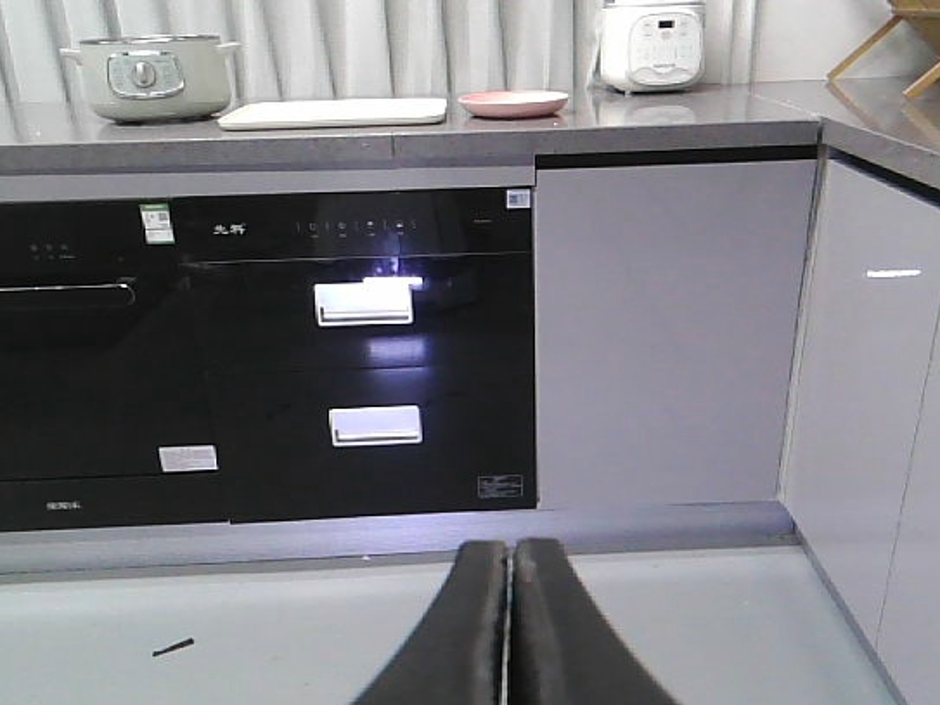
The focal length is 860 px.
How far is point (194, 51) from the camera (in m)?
1.484
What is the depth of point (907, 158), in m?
1.096
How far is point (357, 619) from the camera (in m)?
1.554
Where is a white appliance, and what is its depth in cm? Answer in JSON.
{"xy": [653, 42], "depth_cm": 170.2}
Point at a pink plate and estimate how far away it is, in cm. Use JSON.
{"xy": [525, 103], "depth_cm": 144.7}
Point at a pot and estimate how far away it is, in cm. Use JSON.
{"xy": [156, 77], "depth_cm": 145.4}
